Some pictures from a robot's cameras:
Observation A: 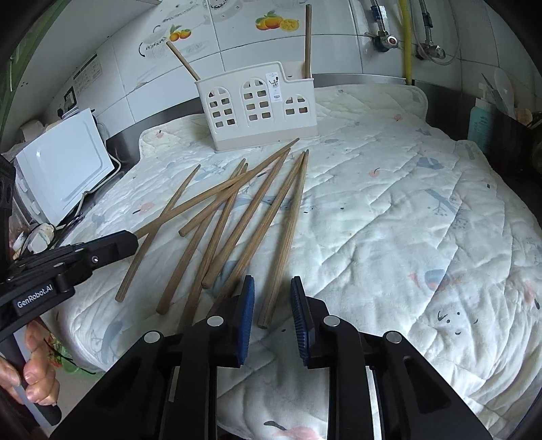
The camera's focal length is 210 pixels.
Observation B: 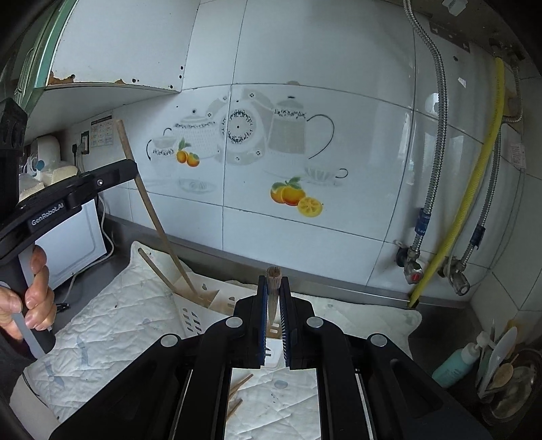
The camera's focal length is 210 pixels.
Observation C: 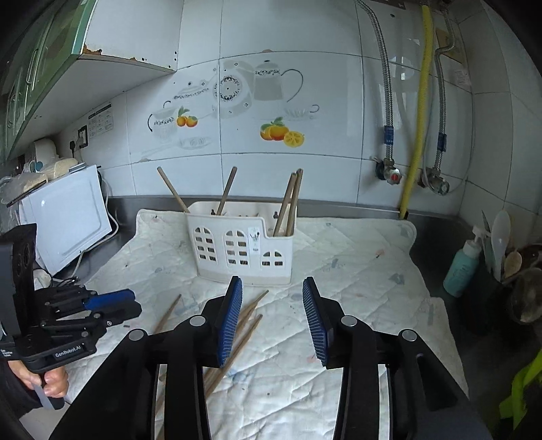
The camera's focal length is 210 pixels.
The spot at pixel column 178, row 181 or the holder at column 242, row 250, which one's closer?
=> holder at column 242, row 250
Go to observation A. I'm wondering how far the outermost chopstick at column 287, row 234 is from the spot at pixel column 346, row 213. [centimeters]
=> 5.5
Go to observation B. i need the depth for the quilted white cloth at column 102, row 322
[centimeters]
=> 32.6
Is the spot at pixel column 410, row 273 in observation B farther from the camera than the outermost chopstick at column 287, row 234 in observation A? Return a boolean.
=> True
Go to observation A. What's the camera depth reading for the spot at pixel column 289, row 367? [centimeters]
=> 8.8
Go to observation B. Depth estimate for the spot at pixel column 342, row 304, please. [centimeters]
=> 39.6
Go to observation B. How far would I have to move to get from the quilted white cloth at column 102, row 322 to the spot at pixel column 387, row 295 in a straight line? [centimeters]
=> 63.9
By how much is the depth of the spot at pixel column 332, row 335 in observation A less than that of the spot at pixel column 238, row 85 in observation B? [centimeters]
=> 24.6
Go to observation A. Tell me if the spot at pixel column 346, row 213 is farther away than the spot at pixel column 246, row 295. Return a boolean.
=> True
